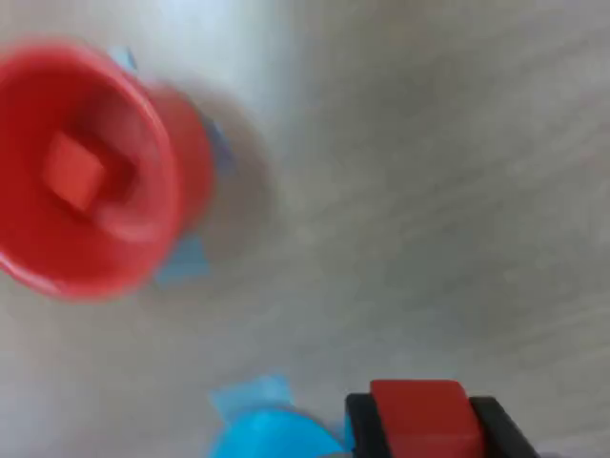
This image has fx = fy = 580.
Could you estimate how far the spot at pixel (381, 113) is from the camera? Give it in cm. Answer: 27.7 centimetres
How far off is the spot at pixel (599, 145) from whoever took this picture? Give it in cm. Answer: 26.7 centimetres
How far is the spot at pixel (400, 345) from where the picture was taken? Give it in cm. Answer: 30.2 centimetres
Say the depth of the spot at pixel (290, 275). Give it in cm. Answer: 30.2 centimetres
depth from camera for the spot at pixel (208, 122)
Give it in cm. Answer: 28.9 centimetres
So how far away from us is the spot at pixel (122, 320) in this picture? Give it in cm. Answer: 32.1 centimetres
